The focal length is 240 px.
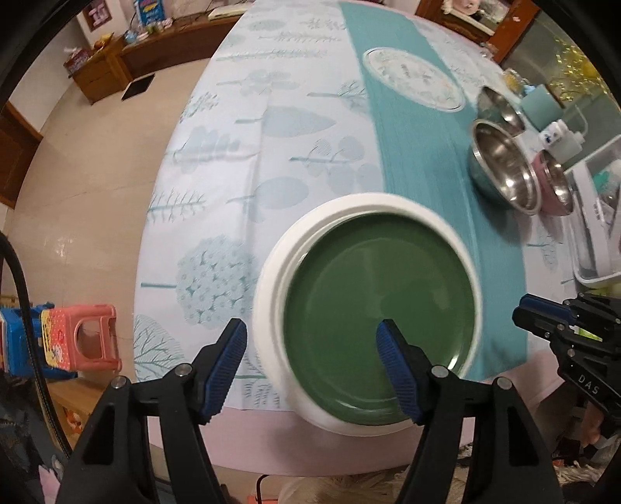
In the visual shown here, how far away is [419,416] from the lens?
0.060 meters

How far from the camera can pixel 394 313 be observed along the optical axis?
0.186 meters

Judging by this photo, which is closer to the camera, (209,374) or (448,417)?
(448,417)

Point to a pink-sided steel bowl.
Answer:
(555, 186)

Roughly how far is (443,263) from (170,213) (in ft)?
0.885

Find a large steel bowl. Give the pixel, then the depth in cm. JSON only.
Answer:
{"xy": [504, 170], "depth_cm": 26.0}

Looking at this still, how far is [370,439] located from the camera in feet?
0.604

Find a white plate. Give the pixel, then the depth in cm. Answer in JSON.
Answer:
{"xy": [268, 310], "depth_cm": 18.5}

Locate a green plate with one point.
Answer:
(378, 314)

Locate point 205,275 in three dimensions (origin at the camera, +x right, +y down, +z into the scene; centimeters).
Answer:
(-9.5, 1.1, 20.5)

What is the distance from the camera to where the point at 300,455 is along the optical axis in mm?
176

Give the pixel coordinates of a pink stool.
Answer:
[85, 337]

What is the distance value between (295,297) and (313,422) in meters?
0.111

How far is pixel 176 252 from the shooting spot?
206mm

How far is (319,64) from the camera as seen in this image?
0.917ft

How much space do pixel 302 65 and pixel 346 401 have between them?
1.418 ft

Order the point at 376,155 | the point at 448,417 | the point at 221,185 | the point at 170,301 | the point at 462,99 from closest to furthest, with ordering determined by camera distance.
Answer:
the point at 448,417
the point at 170,301
the point at 221,185
the point at 376,155
the point at 462,99

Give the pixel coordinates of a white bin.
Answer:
(597,217)

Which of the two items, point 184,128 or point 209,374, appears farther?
point 184,128

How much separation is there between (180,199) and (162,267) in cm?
7.3

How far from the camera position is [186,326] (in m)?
0.194

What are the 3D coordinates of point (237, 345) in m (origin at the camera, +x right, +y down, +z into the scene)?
(-0.033, 0.038, 0.102)

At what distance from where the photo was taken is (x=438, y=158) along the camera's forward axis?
0.256m
